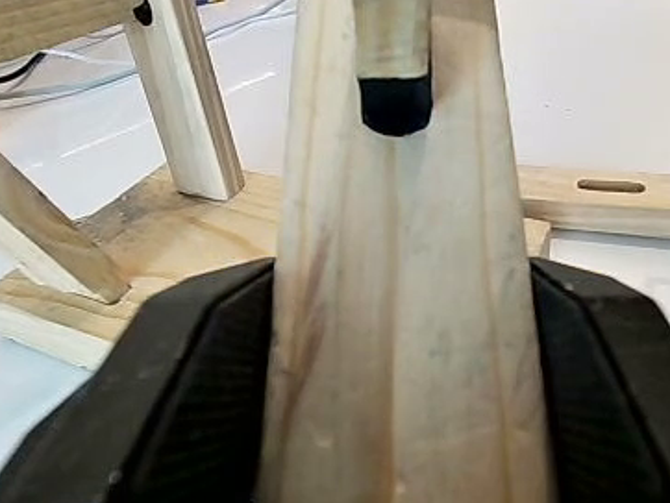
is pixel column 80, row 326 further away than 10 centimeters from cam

yes

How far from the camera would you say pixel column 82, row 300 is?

roughly 26.8 centimeters

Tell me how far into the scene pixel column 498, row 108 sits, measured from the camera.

roughly 9.0 centimeters

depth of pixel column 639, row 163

roughly 32.1 centimeters

